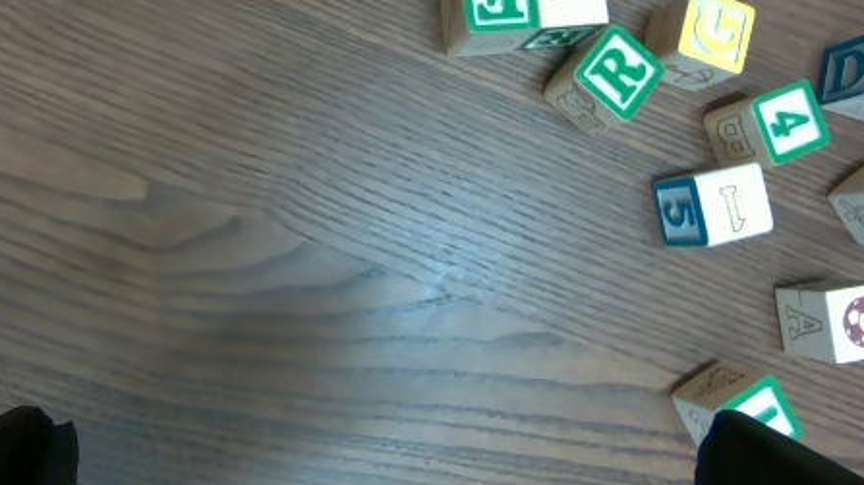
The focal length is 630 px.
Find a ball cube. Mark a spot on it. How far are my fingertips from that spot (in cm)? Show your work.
Where the fingertips would meet: at (358, 446), depth ≈ 9.5 cm
Ball cube: at (835, 315), depth ≈ 25.8 cm
Forward = object depth - fingertip depth = 25.8 - 9.5 = 16.3 cm
Right of the fingertips ≈ 19.7 cm
Down from the fingertips ≈ 0.4 cm
Straight-line distance = sqrt(forward^2 + right^2 + down^2) = sqrt(16.3^2 + 19.7^2 + 0.4^2) = 25.6 cm
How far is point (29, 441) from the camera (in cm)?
9.1
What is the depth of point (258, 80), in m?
0.26
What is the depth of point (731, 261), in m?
0.29
